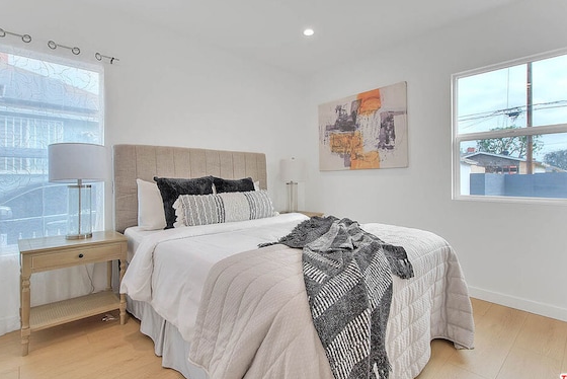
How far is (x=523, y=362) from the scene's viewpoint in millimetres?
1795

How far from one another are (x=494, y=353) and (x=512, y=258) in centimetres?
105

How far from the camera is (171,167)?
2836mm

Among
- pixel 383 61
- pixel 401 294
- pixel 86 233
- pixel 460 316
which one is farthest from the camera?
pixel 383 61

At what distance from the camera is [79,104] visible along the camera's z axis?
240 centimetres

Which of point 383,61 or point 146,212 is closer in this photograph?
point 146,212

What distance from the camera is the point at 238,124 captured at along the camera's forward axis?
3546mm

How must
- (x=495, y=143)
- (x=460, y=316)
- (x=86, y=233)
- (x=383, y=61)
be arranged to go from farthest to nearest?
(x=383, y=61) → (x=495, y=143) → (x=86, y=233) → (x=460, y=316)

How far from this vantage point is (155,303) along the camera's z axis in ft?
5.85

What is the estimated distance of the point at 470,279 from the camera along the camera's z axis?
2848 mm

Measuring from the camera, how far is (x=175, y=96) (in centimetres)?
301

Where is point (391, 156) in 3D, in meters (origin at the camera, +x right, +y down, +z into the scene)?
(1.20, -0.37, 3.33)

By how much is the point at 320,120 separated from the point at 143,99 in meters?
2.22

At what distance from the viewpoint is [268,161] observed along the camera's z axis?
154 inches

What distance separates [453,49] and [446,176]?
122 centimetres

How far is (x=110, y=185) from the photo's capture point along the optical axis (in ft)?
8.53

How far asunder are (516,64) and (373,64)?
137 cm

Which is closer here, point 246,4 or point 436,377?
point 436,377

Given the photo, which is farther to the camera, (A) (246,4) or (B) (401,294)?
(A) (246,4)

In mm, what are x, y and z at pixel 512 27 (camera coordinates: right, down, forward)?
(1945, -1370, 2556)

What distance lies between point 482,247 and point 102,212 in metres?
3.41

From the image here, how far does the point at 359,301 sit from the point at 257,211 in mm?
1681

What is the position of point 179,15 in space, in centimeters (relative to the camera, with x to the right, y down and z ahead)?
(-94, -156, 269)
